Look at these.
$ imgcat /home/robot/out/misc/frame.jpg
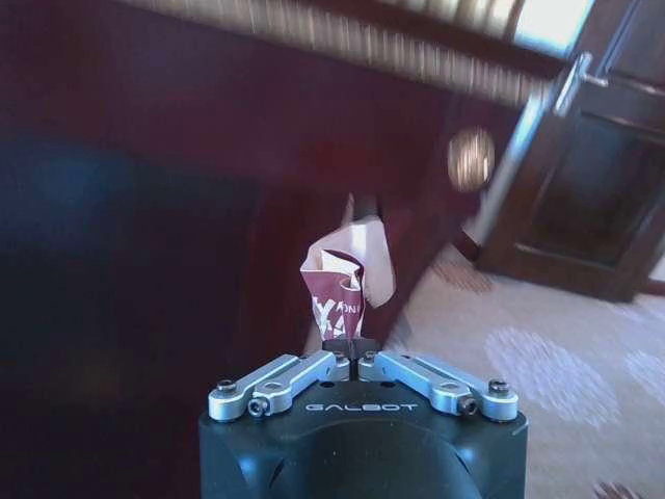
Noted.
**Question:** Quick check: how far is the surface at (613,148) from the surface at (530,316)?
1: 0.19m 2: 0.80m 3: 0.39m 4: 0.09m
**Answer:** 2

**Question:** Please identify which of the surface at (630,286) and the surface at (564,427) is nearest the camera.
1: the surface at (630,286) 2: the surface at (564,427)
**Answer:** 2

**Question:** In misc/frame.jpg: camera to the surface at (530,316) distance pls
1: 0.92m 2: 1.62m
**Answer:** 2

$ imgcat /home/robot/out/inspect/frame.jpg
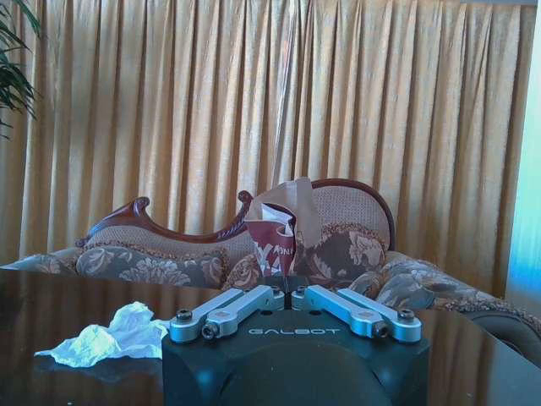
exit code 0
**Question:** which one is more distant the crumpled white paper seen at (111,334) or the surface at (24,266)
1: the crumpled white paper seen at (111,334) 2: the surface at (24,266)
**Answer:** 2

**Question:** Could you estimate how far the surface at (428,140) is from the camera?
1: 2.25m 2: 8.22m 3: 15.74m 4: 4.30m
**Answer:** 1

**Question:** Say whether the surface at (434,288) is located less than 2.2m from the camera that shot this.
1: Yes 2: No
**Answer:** 1

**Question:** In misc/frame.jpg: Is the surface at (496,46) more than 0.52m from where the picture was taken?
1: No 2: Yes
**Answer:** 1

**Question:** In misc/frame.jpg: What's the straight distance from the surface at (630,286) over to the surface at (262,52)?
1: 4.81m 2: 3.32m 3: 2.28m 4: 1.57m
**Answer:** 3

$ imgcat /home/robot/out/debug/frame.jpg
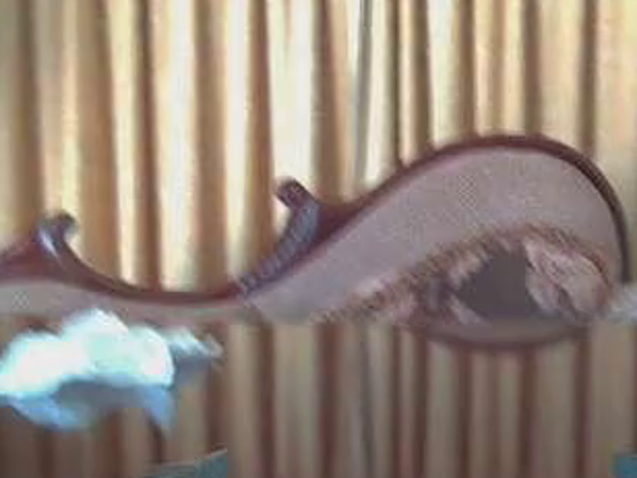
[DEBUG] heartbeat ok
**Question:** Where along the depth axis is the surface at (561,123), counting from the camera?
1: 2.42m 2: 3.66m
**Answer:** 1

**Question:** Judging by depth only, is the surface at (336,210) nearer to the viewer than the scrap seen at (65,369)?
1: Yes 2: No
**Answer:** 2

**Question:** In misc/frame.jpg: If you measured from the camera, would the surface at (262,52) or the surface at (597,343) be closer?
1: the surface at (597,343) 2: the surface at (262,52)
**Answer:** 2

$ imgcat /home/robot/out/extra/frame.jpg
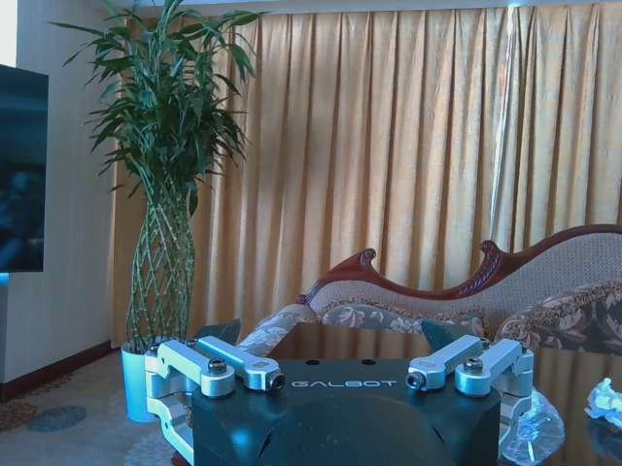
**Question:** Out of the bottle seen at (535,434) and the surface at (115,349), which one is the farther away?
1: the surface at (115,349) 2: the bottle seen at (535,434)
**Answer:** 1

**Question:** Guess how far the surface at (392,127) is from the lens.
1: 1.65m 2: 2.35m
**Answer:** 2

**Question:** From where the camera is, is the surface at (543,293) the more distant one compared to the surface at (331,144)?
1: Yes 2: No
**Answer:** 2

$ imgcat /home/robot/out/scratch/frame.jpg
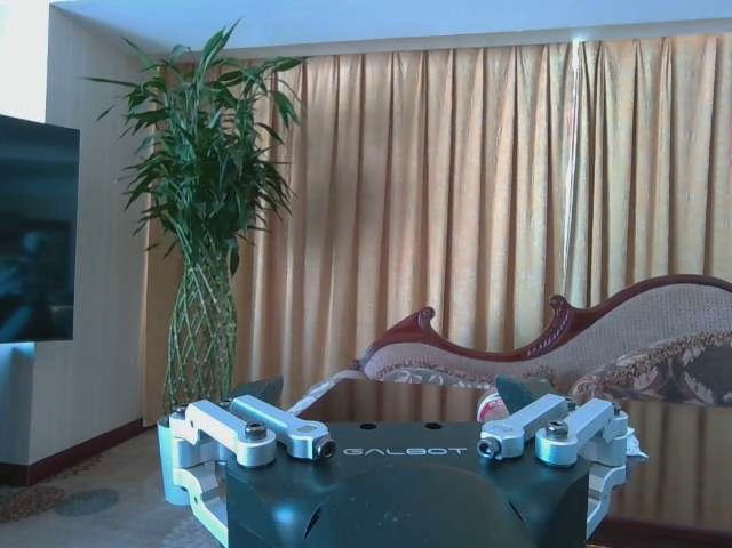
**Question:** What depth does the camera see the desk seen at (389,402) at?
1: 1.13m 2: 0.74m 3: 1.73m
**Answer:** 2

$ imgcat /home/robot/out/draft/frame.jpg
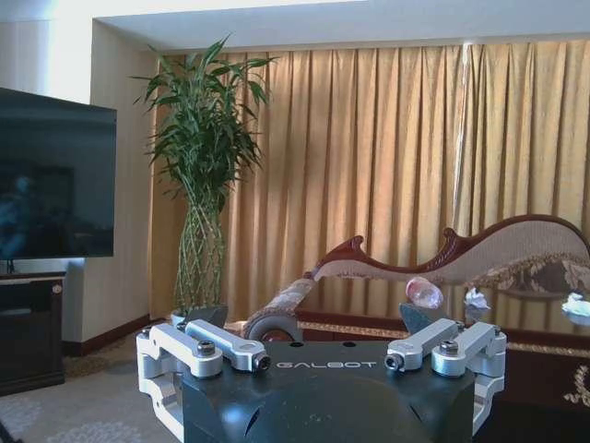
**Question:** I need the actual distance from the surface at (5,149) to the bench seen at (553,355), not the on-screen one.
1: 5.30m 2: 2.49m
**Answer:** 2

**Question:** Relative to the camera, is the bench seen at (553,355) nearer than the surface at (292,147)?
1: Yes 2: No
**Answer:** 1

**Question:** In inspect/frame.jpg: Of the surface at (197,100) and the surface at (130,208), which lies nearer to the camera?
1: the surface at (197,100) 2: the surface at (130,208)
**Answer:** 2

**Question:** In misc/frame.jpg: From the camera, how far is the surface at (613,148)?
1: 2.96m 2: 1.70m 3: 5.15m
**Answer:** 2

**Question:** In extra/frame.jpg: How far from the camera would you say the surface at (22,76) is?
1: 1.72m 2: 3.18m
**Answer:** 1

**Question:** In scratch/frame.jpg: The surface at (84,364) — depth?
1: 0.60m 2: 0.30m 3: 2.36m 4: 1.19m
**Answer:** 3

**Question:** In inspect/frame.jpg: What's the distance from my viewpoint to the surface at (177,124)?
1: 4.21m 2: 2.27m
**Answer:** 2

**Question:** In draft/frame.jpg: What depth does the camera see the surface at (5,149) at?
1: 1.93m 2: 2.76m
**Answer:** 1

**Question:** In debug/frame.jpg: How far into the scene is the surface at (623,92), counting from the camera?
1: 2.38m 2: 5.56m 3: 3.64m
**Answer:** 1

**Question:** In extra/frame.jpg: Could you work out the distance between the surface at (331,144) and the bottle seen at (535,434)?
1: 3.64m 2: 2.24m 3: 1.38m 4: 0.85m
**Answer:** 2

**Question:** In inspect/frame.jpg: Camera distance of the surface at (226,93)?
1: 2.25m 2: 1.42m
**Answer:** 1

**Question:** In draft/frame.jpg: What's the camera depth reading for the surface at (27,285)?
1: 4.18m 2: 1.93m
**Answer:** 2

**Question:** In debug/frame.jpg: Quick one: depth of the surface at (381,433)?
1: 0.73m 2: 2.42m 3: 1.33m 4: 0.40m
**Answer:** 4

